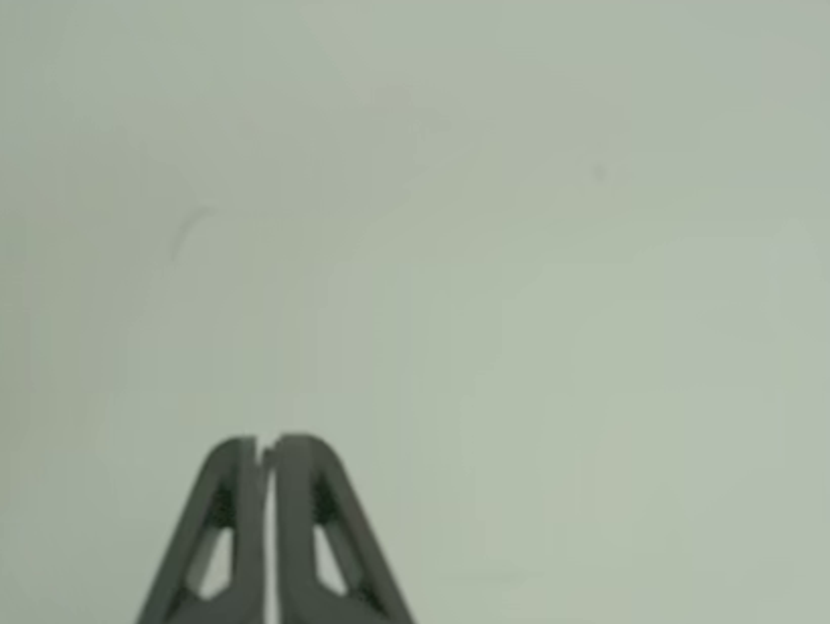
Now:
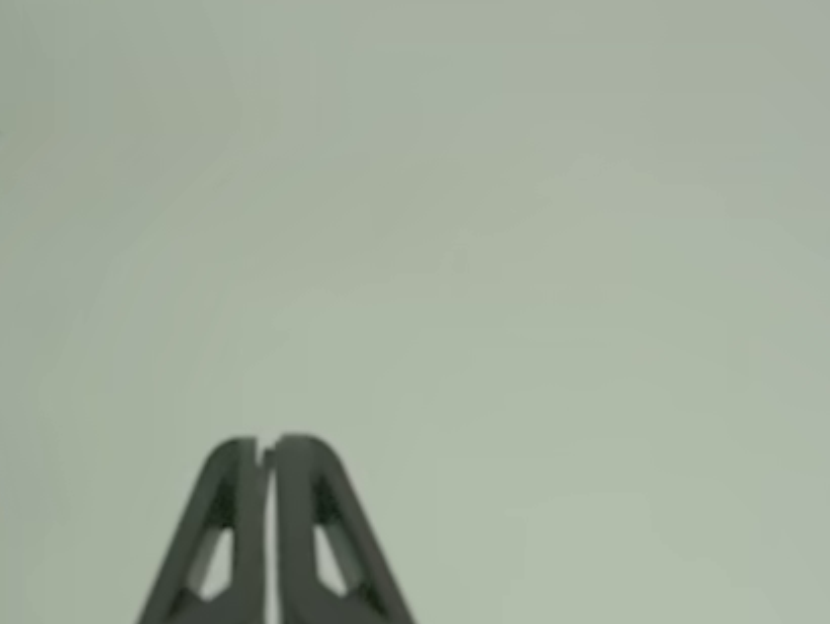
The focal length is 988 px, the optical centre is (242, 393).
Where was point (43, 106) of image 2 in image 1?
[233, 159]
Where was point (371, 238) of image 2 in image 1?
[585, 180]
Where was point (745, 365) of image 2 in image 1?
out of view
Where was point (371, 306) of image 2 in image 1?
[606, 248]
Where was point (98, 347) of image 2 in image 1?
[345, 367]
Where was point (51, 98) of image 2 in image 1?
[238, 149]
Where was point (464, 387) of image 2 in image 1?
[732, 302]
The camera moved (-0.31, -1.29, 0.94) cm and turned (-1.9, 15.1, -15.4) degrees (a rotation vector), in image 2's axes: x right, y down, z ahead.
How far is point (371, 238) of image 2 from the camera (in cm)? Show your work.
Match in image 1: (585, 180)
Lens distortion: small
With the camera's turn undone = (585, 180) rotated by (1.9, -15.1, 15.4) degrees = (361, 219)
Disparity in y = 219 − 238 = -19 px
Pixels from centre = 219 − 393 = -174 px
Depth = (focal length × move down − pixels from centre × move ahead) / disparity = (988 × (-1.29) − (-174) × 0.94) / (-19) = (-1274.52 − (-163.56)) / (-19) = -1110.96 / (-19) = 58.5 cm
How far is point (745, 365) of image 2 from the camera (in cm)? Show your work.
Match in image 1: out of view, so can't triangulate
Depth ≈ 62.4 cm
